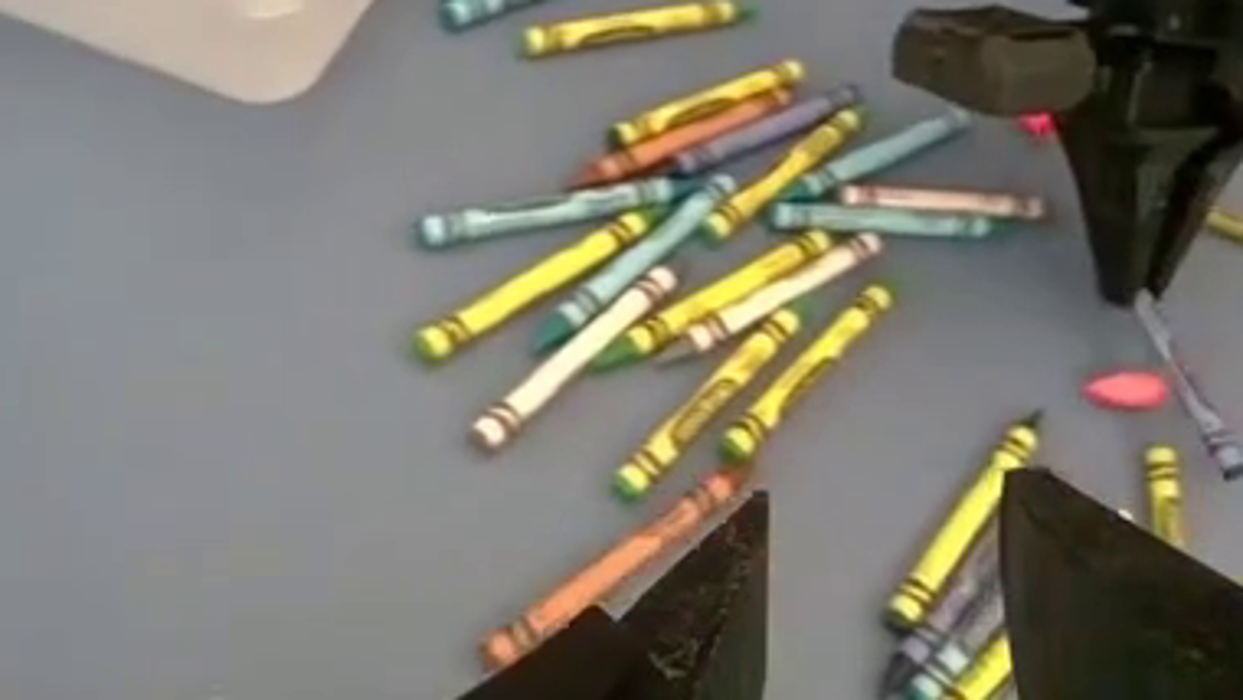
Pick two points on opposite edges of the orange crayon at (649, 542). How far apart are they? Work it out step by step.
Physical size ≈ 8.8 cm
Opposite edges: (486, 662), (750, 469)
Size in pixels = sqrt((750 - 486)^2 + (662 - 469)^2) = 327 px
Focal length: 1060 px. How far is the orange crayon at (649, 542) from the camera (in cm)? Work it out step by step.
Depth = focal length * physical size / size in pixels = 1060 * 8.8 / 327 = 28.5 cm
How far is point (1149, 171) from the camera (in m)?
0.332
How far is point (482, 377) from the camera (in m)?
0.300
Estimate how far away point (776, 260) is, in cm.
33.9
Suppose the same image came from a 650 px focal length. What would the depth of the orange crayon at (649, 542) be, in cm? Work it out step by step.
Depth = focal length * physical size / size in pixels = 650 * 8.8 / 327 = 17.5 cm
